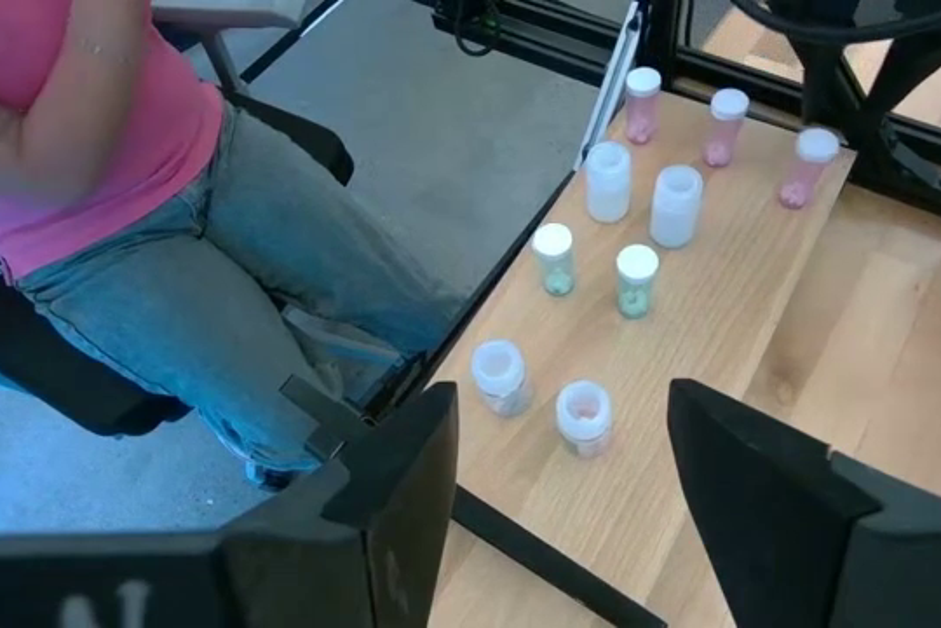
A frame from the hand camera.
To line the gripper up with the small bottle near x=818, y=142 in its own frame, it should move 19.6 centimetres to the right and 3.0 centimetres up.
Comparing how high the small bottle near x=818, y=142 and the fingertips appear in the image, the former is higher.
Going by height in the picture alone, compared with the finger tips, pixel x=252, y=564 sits lower.
